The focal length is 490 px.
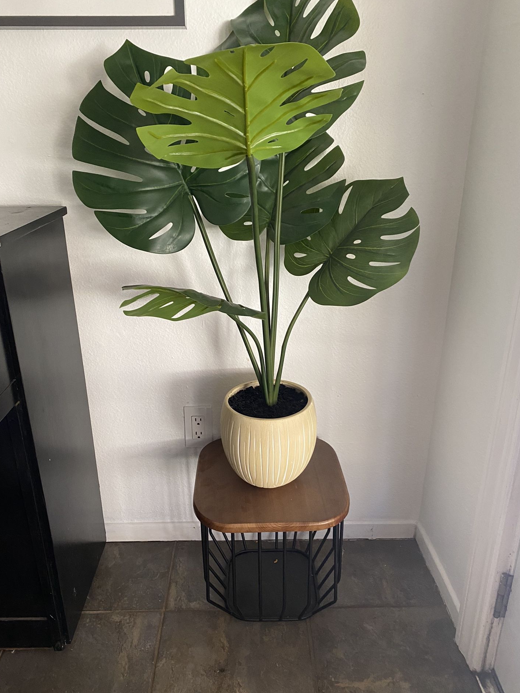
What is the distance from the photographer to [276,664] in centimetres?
118

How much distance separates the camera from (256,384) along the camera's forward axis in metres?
1.28

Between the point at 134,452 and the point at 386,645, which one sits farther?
the point at 134,452

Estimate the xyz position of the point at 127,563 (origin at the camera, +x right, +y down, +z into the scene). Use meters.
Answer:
(-0.40, 0.65, 1.47)

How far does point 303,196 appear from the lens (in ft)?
3.77

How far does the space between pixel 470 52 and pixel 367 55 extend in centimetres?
23

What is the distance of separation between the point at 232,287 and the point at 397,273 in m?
0.43

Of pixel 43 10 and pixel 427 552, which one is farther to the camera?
pixel 427 552

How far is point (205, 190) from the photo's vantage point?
112 centimetres

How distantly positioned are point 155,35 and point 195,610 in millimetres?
1420

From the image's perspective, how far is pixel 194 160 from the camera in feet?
2.70

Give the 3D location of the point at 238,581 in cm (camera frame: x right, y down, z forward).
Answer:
(-6, 67, 140)

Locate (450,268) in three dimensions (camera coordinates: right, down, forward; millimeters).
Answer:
(503, -207, 1301)

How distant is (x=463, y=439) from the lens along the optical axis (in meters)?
1.24

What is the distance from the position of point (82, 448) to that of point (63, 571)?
307 mm

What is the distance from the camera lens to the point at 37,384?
1058 mm

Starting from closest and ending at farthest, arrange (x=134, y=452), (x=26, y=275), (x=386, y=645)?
(x=26, y=275) → (x=386, y=645) → (x=134, y=452)

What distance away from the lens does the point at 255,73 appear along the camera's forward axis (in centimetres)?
68

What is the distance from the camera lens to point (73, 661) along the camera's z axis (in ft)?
3.91

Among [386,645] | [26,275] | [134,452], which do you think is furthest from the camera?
[134,452]

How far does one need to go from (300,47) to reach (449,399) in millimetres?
979

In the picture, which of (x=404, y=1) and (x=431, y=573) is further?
(x=431, y=573)

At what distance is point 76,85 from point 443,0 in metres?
0.85
